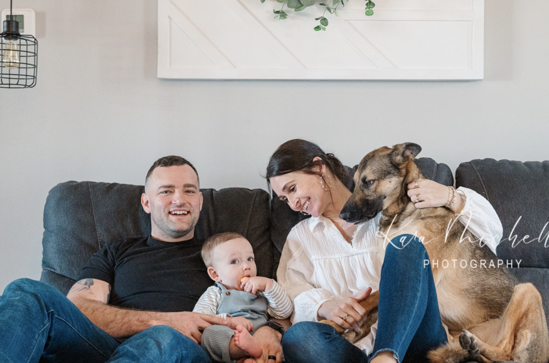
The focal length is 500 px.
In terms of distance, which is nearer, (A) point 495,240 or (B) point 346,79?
(A) point 495,240

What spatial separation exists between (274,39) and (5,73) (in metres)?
1.21

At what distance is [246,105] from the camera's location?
2341mm

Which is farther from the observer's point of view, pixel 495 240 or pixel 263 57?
pixel 263 57

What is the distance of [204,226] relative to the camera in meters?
1.97

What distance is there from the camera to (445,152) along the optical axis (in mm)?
2328

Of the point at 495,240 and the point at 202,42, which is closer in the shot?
the point at 495,240

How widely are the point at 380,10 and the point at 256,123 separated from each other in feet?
2.51

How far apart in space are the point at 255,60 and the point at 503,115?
3.90 ft

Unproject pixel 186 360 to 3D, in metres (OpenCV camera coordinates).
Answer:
(-0.24, 0.49, 1.37)

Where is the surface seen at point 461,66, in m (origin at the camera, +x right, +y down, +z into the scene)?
(0.86, -0.53, 2.27)

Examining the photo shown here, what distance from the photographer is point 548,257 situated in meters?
1.85

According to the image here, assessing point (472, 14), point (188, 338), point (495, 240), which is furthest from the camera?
point (472, 14)

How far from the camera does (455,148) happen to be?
2.33m

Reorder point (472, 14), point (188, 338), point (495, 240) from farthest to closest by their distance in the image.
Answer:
point (472, 14) → point (495, 240) → point (188, 338)

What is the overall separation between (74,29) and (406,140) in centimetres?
165

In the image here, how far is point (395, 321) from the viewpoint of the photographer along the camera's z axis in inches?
51.5

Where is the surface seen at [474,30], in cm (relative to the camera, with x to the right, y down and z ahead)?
(91, -69, 225)

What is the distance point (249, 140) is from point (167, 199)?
24.9 inches

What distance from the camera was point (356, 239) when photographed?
175cm

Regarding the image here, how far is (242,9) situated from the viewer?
2260 millimetres

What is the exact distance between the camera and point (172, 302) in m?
1.74

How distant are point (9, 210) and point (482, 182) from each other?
2.10m
